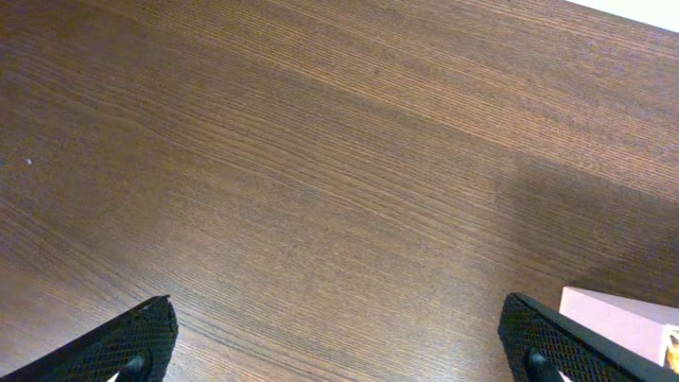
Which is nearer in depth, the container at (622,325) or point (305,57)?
The container at (622,325)
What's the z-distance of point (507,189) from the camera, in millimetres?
About 316 millimetres
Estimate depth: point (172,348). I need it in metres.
About 0.095 metres
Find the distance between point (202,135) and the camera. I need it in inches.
About 13.4 inches
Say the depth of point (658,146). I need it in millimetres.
About 309 millimetres
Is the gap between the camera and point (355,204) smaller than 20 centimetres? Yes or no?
No
